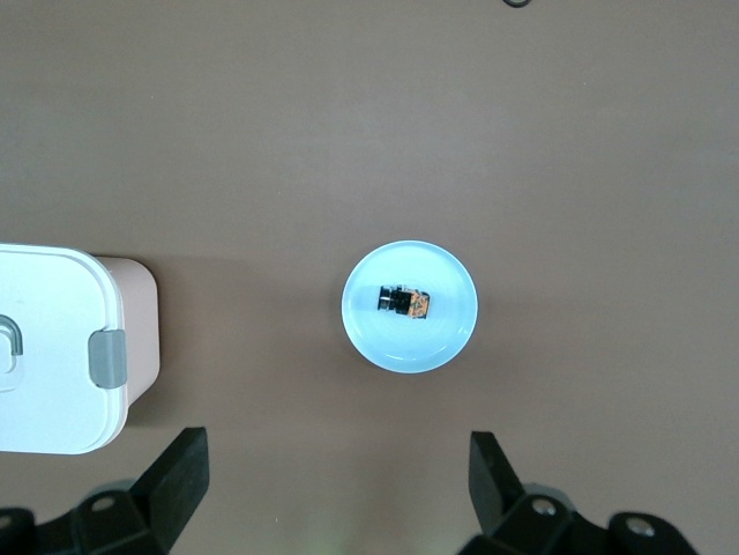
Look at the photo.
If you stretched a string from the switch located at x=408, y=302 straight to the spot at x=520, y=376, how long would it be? 0.202 m
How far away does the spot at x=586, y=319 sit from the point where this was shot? 0.625 m
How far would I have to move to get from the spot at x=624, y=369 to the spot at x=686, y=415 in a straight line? 0.117 m
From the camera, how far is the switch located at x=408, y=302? 0.597 m
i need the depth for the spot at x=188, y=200 0.620 m
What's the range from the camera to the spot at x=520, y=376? 0.640 m
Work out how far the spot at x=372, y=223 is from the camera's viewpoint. 0.616 m
